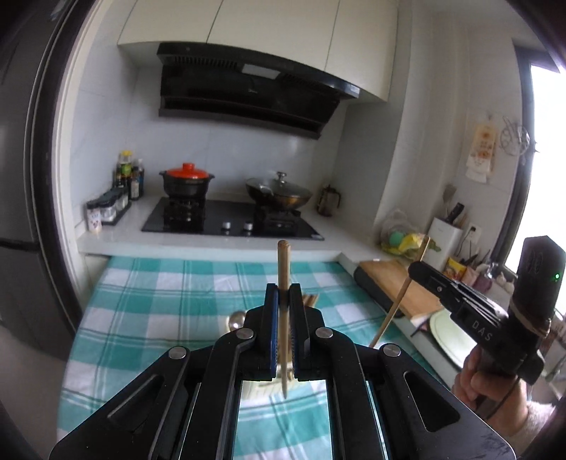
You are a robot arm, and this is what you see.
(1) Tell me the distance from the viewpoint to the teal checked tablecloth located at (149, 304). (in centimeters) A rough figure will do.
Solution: About 47 centimeters
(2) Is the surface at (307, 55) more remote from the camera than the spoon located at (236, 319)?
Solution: Yes
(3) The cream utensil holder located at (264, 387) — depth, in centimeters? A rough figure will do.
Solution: About 31 centimeters
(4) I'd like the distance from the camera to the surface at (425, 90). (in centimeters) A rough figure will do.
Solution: About 76 centimeters
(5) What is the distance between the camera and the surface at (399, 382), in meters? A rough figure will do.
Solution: About 0.05 meters
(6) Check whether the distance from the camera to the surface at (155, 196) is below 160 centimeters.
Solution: Yes
